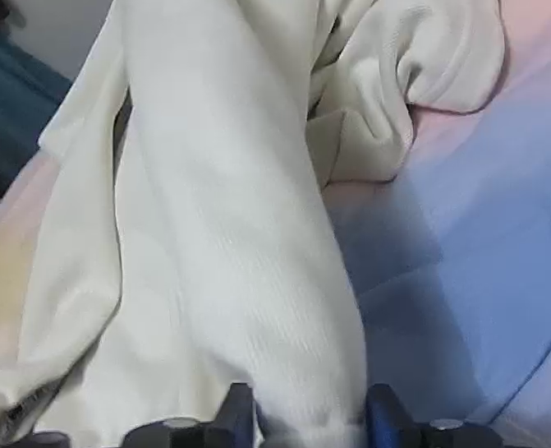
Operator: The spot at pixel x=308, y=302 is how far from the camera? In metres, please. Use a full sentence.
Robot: The z-distance from the camera to the spot at pixel x=308, y=302 is 0.140 metres.
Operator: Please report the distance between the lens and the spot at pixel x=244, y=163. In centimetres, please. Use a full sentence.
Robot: The range from the camera to the spot at pixel x=244, y=163 is 15.7 centimetres.
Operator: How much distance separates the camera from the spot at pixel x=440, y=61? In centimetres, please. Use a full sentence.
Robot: The camera sees the spot at pixel x=440, y=61 at a depth of 24.7 centimetres.
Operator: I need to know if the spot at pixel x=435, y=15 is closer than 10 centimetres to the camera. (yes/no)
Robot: no
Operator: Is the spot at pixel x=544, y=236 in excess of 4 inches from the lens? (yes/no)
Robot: yes
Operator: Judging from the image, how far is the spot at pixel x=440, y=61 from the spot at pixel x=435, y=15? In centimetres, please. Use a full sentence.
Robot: In the real scene, the spot at pixel x=440, y=61 and the spot at pixel x=435, y=15 are separated by 2.2 centimetres, point to point.
